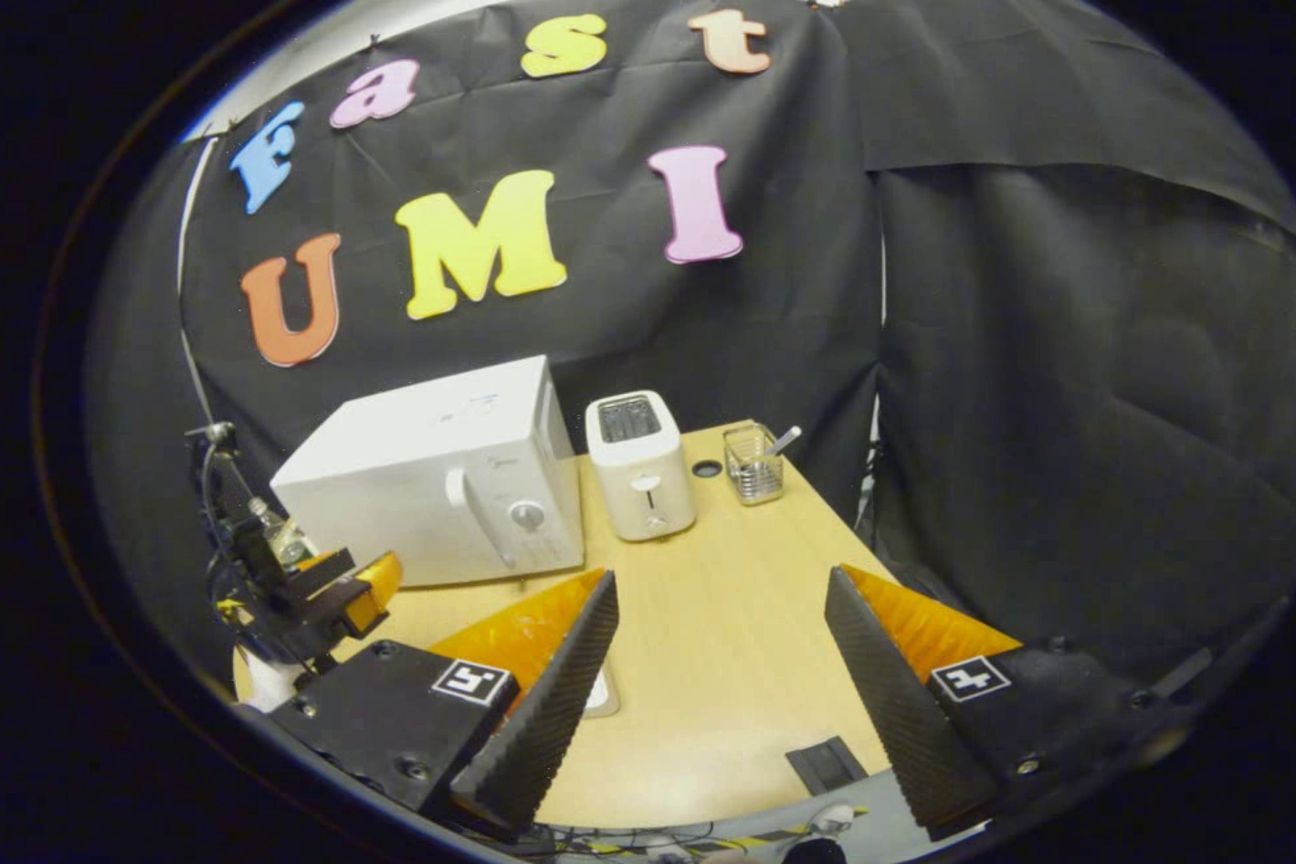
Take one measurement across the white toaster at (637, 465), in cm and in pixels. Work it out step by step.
Real size ≈ 11.4 cm
Edge pixels: (597, 474), (682, 457)
Size in pixels = √((682 − 597)² + (474 − 457)²) = 87 px
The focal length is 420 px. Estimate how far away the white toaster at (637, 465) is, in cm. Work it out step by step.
Depth = focal length × real size ÷ size in pixels = 420 × 11.4 ÷ 87 = 55.0 cm
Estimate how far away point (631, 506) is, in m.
0.54
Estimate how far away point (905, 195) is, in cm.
69.2
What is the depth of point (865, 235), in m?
0.83
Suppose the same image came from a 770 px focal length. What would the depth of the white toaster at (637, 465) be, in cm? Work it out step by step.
Depth = focal length × real size ÷ size in pixels = 770 × 11.4 ÷ 87 = 100.9 cm
